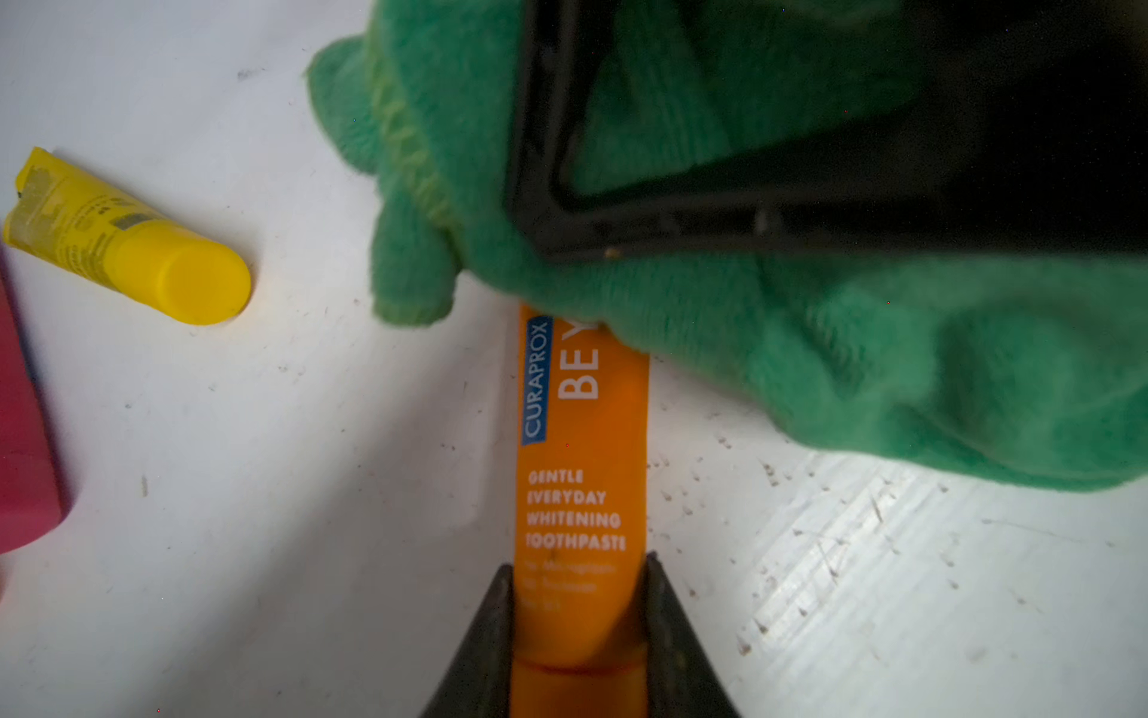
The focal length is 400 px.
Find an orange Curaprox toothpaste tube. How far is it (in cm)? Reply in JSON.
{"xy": [583, 385], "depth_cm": 9.2}
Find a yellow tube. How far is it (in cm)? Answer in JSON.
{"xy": [201, 267], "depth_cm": 13.6}
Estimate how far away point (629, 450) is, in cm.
9.1
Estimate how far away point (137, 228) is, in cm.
13.9
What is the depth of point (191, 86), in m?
0.183
